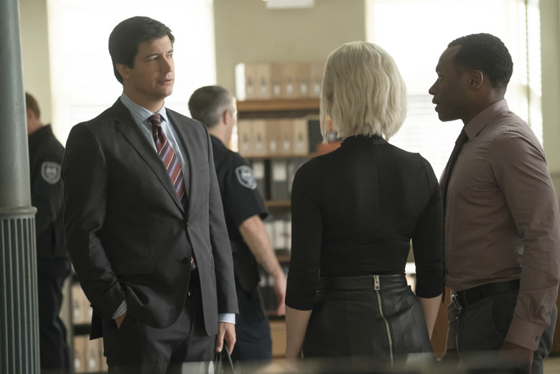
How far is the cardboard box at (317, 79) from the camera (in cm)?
1582.2
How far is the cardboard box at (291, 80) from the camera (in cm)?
1495.2
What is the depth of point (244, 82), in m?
14.82
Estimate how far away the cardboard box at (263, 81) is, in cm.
1570.2
